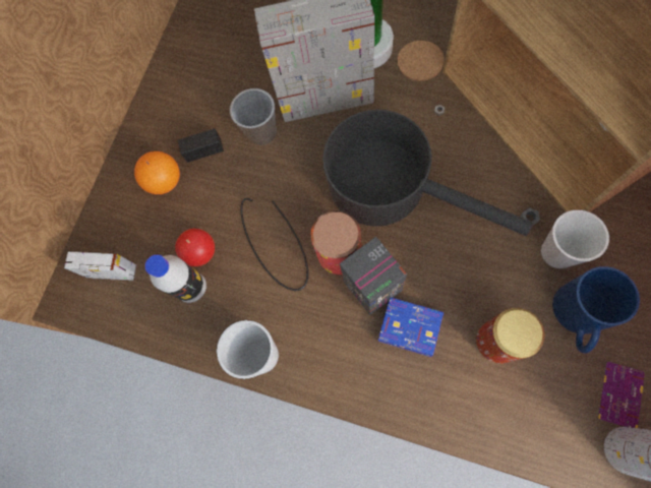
The pot seen at (392, 172) is at a depth of 87.3 cm.
The coaster seen at (420, 60) is at a depth of 93.5 cm.
The card seen at (622, 395) is at a depth of 74.0 cm.
The box seen at (318, 54) is at a depth of 76.6 cm.
The surface at (468, 153) is at a depth of 87.6 cm.
The surface at (237, 371) is at a depth of 72.0 cm.
Looking through the camera, the surface at (592, 281) is about 76.5 cm away.
